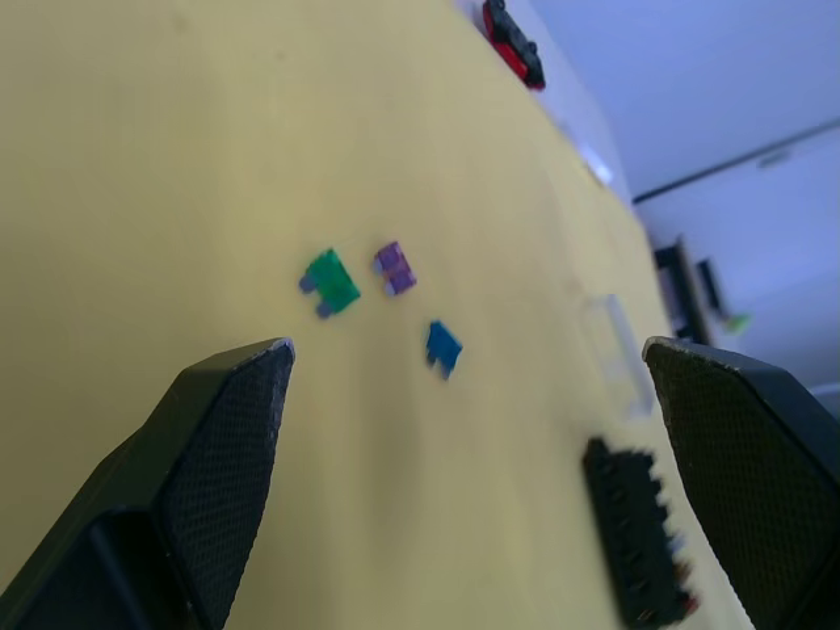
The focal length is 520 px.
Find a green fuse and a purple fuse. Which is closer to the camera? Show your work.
Green fuse: pixel (327, 284), depth: about 17.4 cm
Purple fuse: pixel (395, 267), depth: about 20.8 cm
Comparison: 17.4 < 20.8
Closer: green fuse
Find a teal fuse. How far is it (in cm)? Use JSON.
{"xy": [441, 345], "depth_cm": 21.9}
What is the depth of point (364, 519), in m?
0.152
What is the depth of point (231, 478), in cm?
7.1
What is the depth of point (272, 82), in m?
0.190
